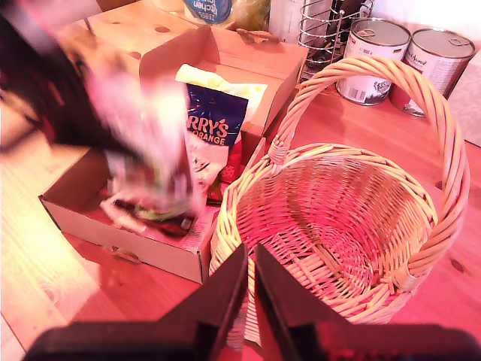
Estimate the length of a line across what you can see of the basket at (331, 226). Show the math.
Physical size ≈ 16.7 cm
Edge pixels: (258, 161), (423, 280)
Size in pixels = √((423 − 258)² + (280 − 161)²) = 203 px
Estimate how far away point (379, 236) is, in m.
0.369
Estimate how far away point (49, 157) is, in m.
0.505
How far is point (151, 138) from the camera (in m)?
0.311
